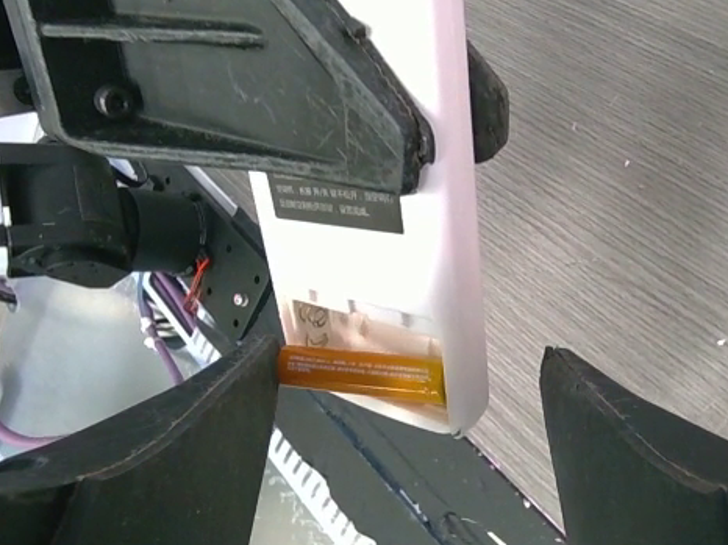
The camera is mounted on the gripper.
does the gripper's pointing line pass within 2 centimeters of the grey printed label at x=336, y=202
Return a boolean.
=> false
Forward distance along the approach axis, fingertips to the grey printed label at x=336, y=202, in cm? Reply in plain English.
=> The axial distance from the jaws to the grey printed label at x=336, y=202 is 1 centimeter.
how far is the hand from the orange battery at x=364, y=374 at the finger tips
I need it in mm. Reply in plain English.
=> The gap from the gripper tips to the orange battery at x=364, y=374 is around 17 millimeters.
